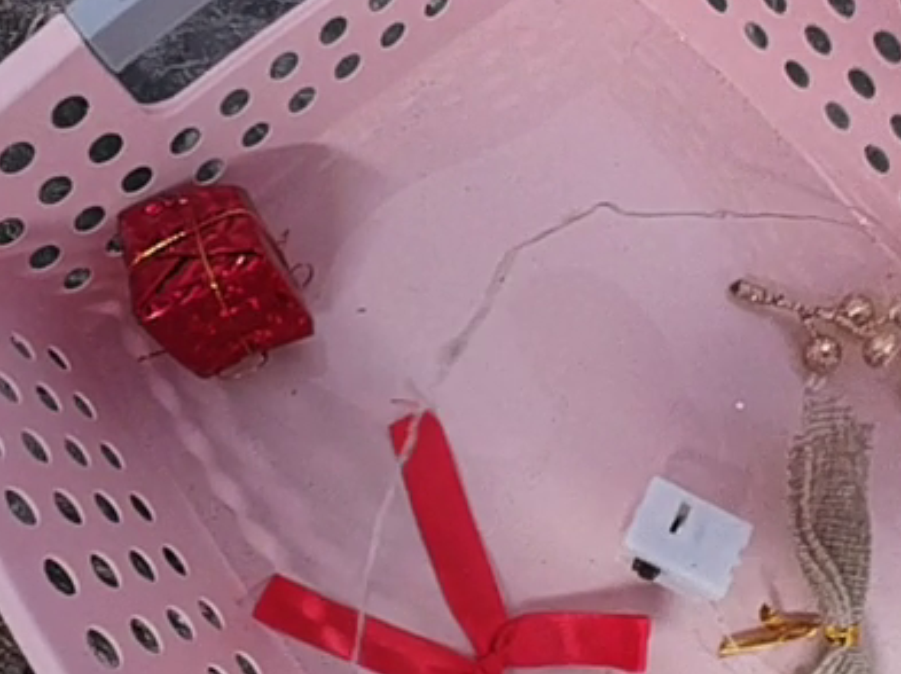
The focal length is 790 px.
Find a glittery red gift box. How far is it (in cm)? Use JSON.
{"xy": [218, 278], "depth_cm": 16.8}
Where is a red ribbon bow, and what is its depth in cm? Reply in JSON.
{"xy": [487, 647], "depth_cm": 17.2}
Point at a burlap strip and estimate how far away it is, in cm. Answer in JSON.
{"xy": [824, 535], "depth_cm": 15.5}
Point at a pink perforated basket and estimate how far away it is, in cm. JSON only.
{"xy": [35, 466], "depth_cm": 14.5}
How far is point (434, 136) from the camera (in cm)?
20.8
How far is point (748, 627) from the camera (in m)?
0.16
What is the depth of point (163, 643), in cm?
14.0
